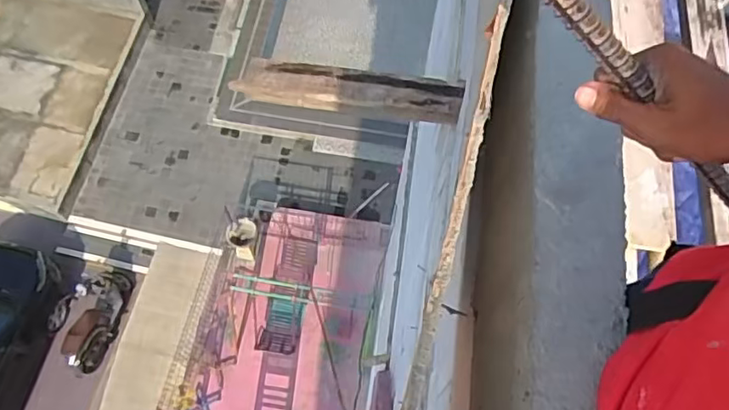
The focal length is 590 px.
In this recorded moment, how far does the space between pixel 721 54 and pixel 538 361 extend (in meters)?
1.560

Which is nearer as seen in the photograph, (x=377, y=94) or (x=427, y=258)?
(x=377, y=94)

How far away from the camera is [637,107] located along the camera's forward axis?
1.350 ft

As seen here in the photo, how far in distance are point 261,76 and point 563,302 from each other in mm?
1232

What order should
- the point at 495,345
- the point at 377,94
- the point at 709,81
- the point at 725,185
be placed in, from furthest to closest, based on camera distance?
the point at 377,94 > the point at 495,345 > the point at 725,185 > the point at 709,81

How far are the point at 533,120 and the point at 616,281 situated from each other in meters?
0.192

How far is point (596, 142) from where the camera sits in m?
0.614

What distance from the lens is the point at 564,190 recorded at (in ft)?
1.941

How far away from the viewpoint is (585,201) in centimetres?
58.8

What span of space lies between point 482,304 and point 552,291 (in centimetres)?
24.4

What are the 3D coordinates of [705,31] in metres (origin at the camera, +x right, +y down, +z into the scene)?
(0.984, -0.501, 1.690)

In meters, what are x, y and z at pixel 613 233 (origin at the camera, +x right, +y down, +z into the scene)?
(0.244, 0.028, 0.575)

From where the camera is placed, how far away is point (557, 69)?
0.629 m

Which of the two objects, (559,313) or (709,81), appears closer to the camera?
(709,81)

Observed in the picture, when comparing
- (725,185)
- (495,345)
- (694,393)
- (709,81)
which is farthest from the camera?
(495,345)

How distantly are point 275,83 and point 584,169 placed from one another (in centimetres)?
112.0

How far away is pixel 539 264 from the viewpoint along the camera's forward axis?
21.96 inches

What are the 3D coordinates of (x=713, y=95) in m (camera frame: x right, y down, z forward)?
(0.235, -0.073, 0.394)

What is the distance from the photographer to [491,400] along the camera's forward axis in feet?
2.103

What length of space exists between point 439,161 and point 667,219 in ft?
2.142

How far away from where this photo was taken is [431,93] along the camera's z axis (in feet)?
5.179

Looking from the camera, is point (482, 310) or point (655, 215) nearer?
point (482, 310)

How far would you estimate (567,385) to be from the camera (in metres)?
0.511
